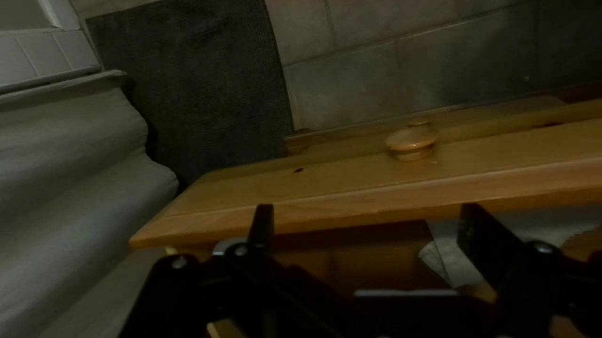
Prompt: Which is farther out, the spot at (456, 251) or the pale curtain located at (71, 211)? Reply in plain English.
Response: Of the pair the spot at (456, 251) and the pale curtain located at (71, 211), the one farther out is the pale curtain located at (71, 211).

Prompt: Measure how far the pale curtain located at (71, 211) and the spot at (456, 251) are from each other. Reply in plain English.
Response: The distance from the pale curtain located at (71, 211) to the spot at (456, 251) is 33.7 in.

Prompt: Checking: how far is the spot at (410, 57) from my camera right now? Reply in plain English.
Response: In camera coordinates, the spot at (410, 57) has a depth of 33.8 in.

